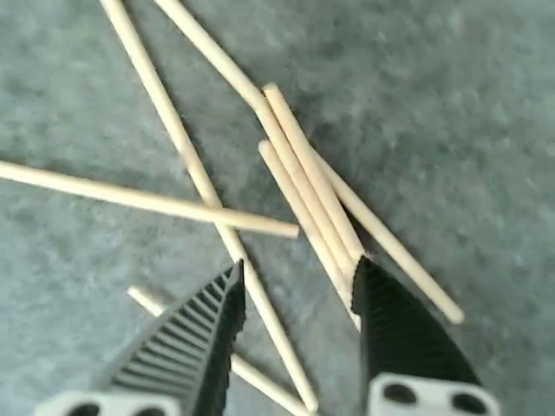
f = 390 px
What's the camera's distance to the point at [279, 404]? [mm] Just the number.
170
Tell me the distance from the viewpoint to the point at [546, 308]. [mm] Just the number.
157
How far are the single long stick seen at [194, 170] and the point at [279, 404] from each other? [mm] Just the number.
106
